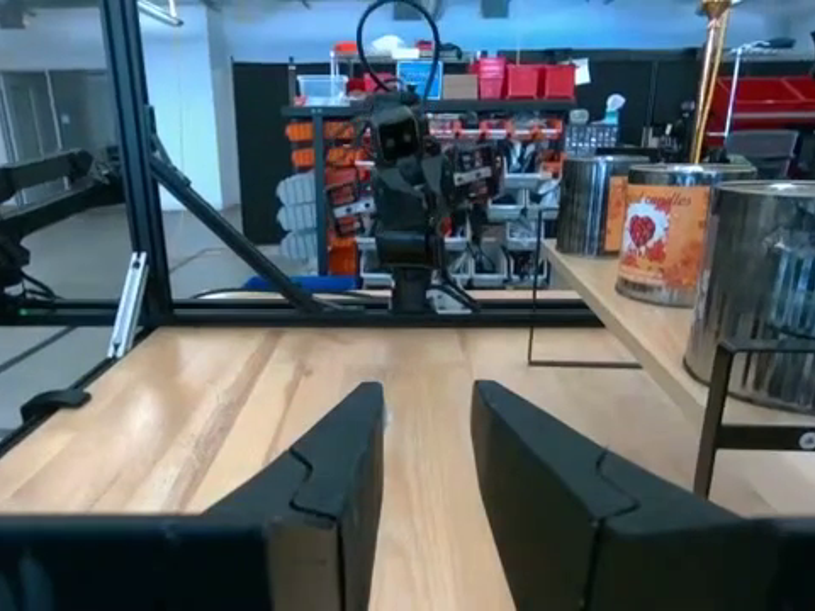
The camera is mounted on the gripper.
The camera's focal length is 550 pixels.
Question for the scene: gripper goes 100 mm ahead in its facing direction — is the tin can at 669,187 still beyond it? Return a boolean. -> True
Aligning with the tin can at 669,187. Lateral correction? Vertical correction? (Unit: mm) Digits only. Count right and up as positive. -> 178, 6
